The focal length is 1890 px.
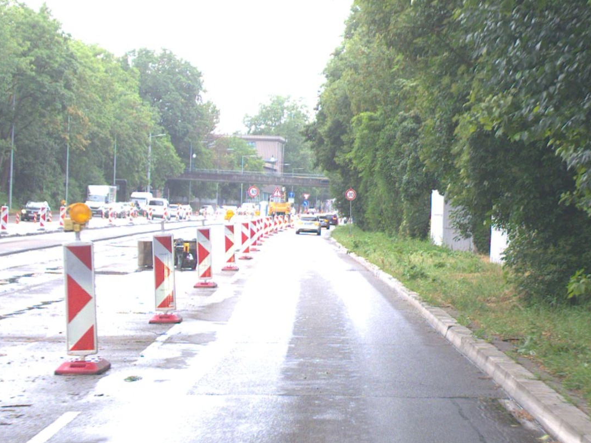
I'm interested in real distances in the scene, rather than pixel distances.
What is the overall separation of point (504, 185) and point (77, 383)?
1007 cm

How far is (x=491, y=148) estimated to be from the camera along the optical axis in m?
26.5

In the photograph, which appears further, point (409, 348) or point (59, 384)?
point (409, 348)

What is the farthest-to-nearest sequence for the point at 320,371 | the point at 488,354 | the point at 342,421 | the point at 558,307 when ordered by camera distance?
the point at 558,307, the point at 488,354, the point at 320,371, the point at 342,421

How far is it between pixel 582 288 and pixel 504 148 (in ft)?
7.34

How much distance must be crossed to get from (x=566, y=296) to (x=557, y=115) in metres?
3.94

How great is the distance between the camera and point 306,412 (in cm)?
1465

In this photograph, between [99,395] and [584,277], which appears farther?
[584,277]

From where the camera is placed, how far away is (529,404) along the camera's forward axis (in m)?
15.9

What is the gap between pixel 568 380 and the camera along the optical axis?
1629cm

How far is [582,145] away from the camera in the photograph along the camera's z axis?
2314cm

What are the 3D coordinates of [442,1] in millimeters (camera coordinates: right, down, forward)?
(2122, -3149, 27208)

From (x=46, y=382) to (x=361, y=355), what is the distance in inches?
186

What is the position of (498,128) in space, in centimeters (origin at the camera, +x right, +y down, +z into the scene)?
(279, -128, 2598)

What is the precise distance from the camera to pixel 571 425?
13.1 m

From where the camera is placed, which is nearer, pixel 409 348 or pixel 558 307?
pixel 409 348

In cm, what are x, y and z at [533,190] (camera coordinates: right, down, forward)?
(333, -44, 2636)

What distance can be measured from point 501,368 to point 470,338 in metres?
4.07

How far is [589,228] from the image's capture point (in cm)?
2655

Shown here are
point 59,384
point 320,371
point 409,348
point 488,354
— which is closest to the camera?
point 59,384

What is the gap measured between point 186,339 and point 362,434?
937cm

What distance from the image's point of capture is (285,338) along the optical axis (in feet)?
76.1

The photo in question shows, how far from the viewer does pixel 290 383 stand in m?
17.5
